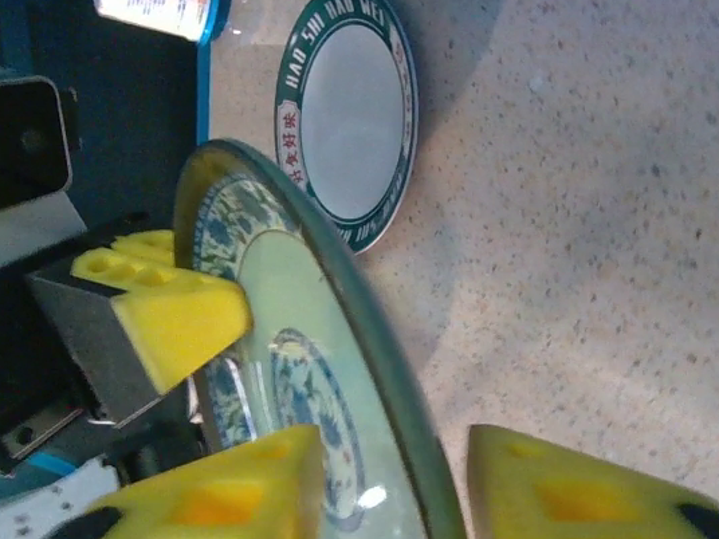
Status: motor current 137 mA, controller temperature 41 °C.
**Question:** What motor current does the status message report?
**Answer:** 137 mA

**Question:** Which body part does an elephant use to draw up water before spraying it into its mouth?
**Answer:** Its trunk

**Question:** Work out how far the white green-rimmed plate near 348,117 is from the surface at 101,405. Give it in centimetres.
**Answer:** The real-world distance between the white green-rimmed plate near 348,117 and the surface at 101,405 is approximately 24.4 cm.

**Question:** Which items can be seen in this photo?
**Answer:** Two decorated dishes, yellow and black gripper parts, and part of a white container with a blue edge are visible on and around a speckled surface.

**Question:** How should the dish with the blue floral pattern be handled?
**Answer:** Grip gently and avoid dropping it.

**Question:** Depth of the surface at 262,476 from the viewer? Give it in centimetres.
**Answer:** In this image, the depth of the surface at 262,476 is roughly 7.2 cm.

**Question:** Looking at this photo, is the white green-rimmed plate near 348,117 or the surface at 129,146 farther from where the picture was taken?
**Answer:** Depth comparison of the white green-rimmed plate near 348,117 and the surface at 129,146: the farther is the surface at 129,146.

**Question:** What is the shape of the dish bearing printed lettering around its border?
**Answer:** Round

